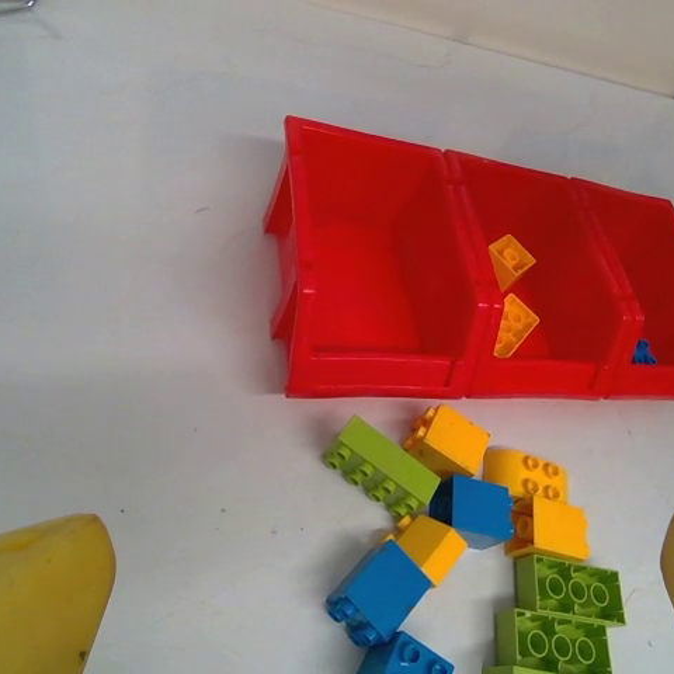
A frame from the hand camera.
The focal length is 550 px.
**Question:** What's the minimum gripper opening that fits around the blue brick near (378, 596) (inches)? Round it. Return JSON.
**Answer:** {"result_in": 2}

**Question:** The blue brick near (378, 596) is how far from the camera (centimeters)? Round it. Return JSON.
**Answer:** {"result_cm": 27}

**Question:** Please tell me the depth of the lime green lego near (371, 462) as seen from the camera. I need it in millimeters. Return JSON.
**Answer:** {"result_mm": 310}

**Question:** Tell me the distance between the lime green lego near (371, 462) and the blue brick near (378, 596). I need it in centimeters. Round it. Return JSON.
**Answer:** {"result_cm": 7}

